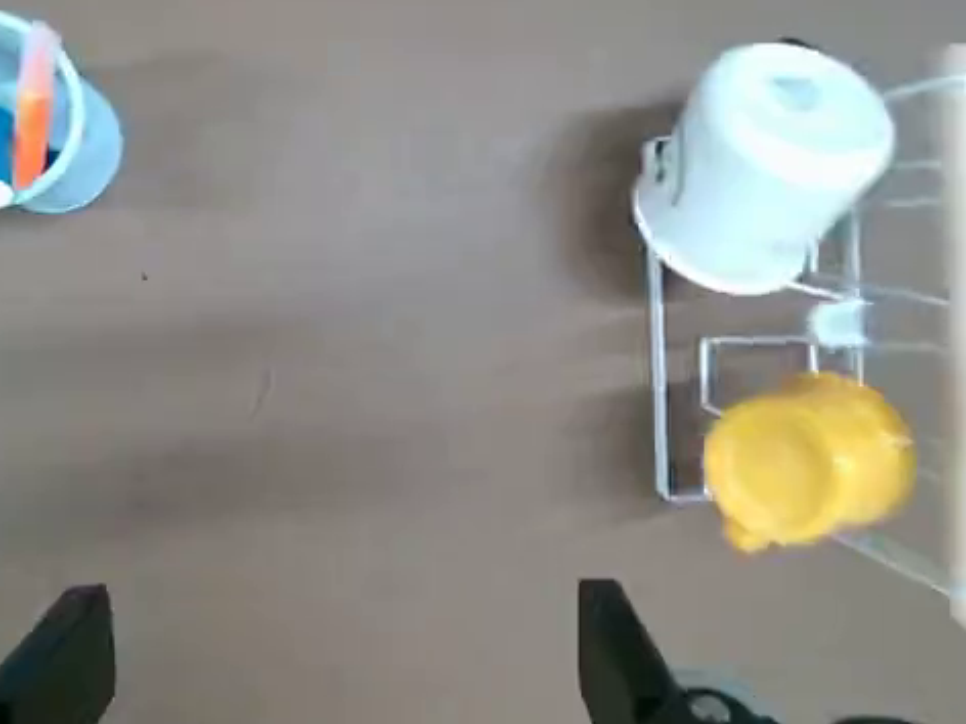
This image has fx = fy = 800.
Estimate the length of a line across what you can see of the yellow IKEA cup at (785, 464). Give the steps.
Real size: about 10.1 cm
Edge pixels: (711, 489), (905, 426)
Size in pixels = sqrt((905 - 711)^2 + (489 - 426)^2) = 204 px
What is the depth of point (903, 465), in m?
0.374
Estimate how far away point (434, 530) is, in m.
0.493
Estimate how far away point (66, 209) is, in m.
0.458
